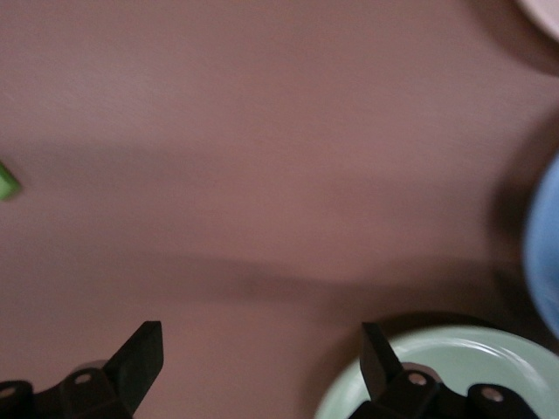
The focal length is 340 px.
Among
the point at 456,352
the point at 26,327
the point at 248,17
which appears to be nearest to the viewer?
the point at 248,17

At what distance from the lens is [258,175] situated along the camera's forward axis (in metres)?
0.232

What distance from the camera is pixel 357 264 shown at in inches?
9.49

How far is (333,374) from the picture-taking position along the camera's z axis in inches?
10.20

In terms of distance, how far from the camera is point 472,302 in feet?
0.794

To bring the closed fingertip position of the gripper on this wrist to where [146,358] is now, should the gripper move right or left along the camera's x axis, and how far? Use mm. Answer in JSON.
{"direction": "left", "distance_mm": 44}

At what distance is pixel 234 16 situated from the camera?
0.702 feet

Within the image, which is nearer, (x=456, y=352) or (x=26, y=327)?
(x=456, y=352)

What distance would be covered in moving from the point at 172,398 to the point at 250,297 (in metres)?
0.111

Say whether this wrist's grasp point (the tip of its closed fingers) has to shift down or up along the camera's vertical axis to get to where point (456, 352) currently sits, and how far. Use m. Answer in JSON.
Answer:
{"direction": "down", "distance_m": 0.039}

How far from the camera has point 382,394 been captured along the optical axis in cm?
9.5

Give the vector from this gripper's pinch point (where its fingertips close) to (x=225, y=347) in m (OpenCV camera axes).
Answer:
(-0.033, 0.041, 0.095)

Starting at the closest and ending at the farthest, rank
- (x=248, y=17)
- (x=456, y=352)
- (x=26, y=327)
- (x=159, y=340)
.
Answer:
(x=159, y=340)
(x=248, y=17)
(x=456, y=352)
(x=26, y=327)

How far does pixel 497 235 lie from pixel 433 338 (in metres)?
0.084

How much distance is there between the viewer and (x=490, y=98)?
21.5cm

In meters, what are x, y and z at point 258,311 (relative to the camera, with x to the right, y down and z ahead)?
(-0.018, 0.073, 0.252)

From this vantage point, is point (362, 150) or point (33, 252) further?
point (33, 252)

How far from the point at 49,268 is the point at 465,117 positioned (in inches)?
12.44

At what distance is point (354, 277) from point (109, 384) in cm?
17.6

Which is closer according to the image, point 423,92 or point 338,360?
point 423,92

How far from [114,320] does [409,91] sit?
0.270m

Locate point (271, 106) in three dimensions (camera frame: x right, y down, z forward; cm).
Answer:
(-0.7, -7.0, 22.3)

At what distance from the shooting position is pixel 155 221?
24.3 centimetres

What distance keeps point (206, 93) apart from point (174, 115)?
2.7cm

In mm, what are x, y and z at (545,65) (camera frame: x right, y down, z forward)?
(165, -92, 210)

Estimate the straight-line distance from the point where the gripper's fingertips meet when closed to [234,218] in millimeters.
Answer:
98

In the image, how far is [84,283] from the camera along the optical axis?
25.5cm
